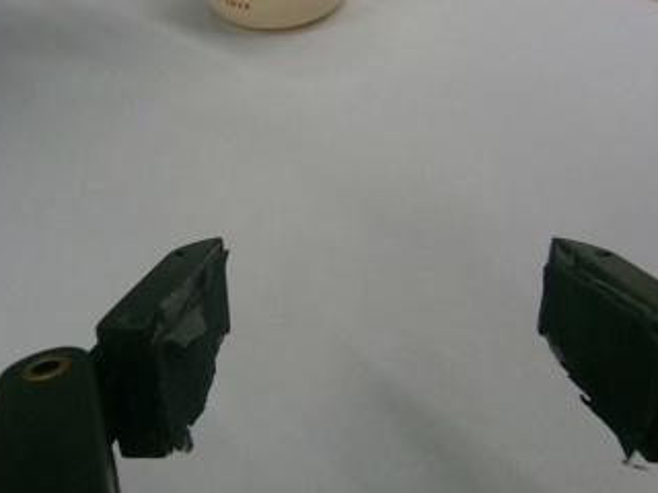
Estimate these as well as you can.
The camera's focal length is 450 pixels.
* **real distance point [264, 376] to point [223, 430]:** 2.1 centimeters.
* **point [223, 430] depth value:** 14.6 centimeters.
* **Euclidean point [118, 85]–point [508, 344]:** 26.0 centimeters.
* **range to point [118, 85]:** 27.2 centimeters.
